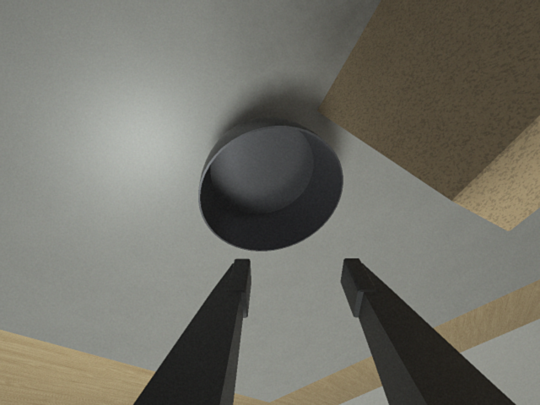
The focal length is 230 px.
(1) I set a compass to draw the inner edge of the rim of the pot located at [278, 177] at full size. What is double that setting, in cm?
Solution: 12.0 cm
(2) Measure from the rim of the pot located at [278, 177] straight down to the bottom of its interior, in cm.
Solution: 5.0 cm
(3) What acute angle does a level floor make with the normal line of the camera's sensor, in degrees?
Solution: 53°
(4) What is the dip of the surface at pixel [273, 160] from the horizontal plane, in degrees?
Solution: 0°
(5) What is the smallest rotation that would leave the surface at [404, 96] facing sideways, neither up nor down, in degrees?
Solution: 0°
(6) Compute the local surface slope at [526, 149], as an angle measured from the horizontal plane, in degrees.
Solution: 0°
